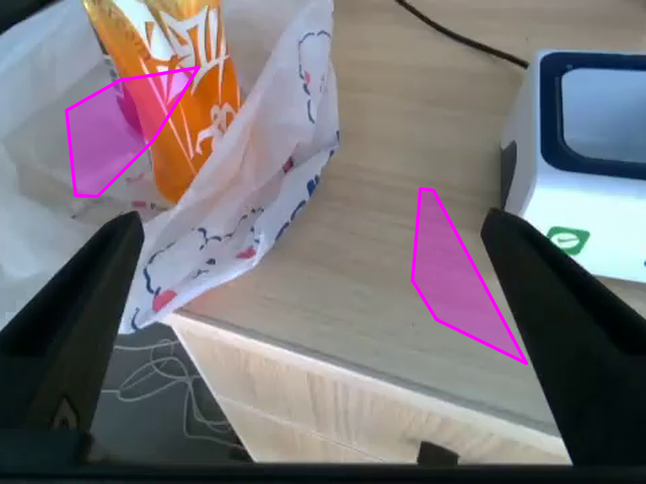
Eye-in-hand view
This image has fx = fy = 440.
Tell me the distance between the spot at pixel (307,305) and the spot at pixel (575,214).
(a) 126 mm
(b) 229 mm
(a)
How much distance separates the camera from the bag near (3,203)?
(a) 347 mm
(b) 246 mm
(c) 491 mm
(b)
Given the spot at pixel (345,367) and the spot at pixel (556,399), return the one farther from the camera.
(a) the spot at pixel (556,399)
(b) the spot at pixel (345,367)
(b)
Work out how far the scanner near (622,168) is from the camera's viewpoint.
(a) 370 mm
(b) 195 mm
(b)
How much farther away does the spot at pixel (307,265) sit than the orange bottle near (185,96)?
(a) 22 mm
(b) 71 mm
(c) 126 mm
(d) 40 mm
(d)
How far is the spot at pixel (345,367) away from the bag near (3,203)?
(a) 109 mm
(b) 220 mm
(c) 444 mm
(b)
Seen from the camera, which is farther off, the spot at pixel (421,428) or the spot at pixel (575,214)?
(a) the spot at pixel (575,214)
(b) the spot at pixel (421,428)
(b)
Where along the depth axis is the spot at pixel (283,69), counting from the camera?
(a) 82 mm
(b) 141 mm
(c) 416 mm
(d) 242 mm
(d)
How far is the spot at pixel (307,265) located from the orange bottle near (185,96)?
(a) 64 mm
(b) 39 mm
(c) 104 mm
(c)
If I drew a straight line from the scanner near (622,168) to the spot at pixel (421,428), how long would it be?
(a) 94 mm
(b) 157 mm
(b)
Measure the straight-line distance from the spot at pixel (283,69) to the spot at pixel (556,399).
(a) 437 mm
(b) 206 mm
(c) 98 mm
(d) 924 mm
(b)
